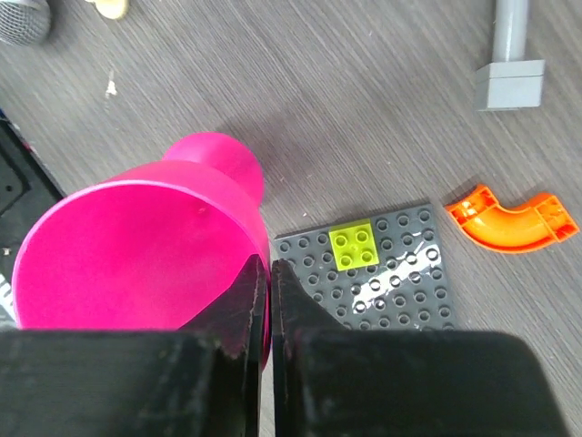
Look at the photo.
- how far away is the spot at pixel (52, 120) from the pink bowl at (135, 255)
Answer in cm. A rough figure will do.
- 26cm
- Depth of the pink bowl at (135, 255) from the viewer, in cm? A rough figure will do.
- 16cm
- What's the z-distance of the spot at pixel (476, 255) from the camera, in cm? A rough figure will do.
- 32cm
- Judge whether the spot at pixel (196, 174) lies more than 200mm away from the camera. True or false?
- false
